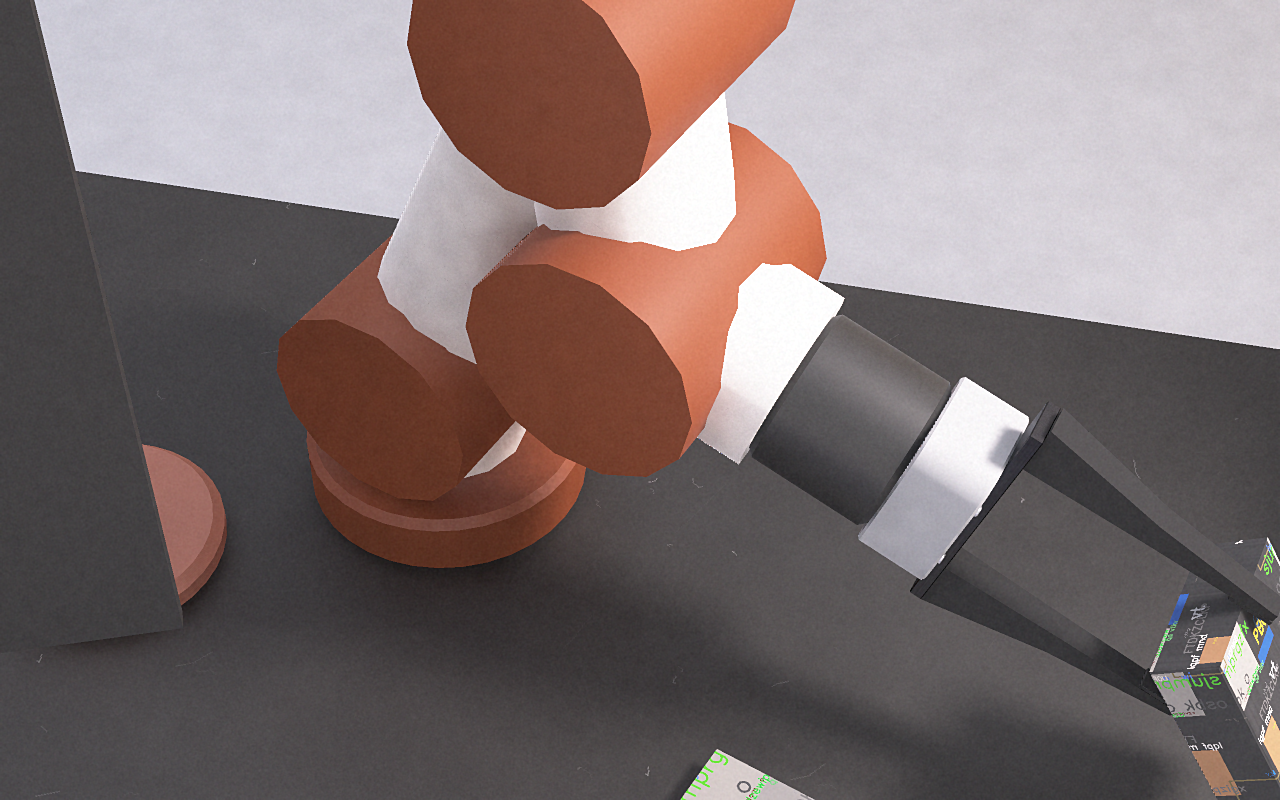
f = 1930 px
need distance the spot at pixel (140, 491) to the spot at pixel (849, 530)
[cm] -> Approx. 40.4 cm
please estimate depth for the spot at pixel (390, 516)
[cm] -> Approx. 92.8 cm
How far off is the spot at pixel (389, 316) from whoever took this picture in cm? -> Approx. 86.6 cm
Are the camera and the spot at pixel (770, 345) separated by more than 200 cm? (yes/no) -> No
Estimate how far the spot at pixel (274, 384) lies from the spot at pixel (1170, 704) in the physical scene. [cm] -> Approx. 50.9 cm
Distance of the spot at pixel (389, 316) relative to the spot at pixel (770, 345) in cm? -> Approx. 19.4 cm
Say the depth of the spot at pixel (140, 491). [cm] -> Approx. 68.2 cm
